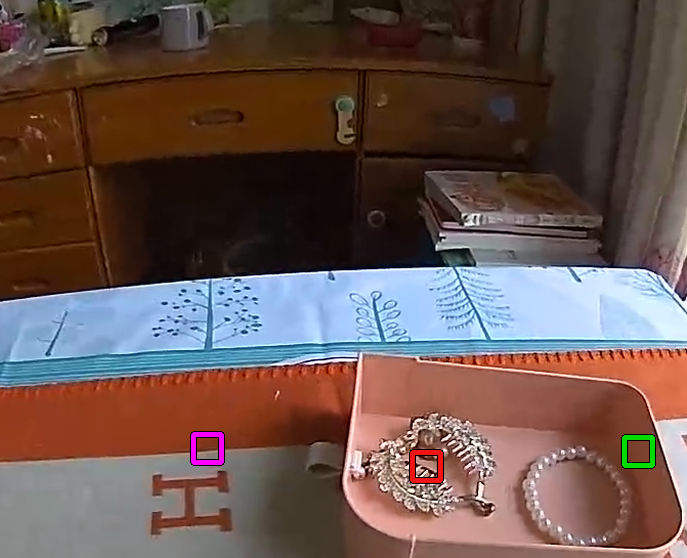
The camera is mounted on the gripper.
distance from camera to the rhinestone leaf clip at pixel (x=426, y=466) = 0.352 m
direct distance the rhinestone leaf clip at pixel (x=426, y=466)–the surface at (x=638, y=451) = 0.128 m
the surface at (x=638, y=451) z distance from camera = 0.331 m
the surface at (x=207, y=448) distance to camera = 0.362 m
